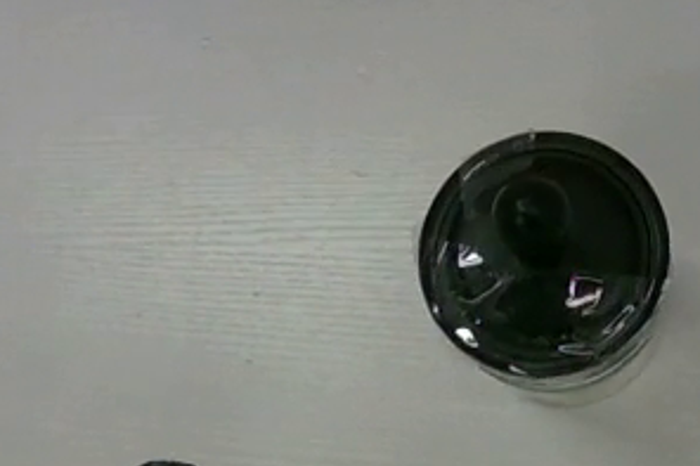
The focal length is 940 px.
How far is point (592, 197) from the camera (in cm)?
22.1
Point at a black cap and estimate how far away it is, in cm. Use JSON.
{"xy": [556, 228], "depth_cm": 18.9}
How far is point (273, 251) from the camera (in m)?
0.351
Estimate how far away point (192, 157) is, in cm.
36.1
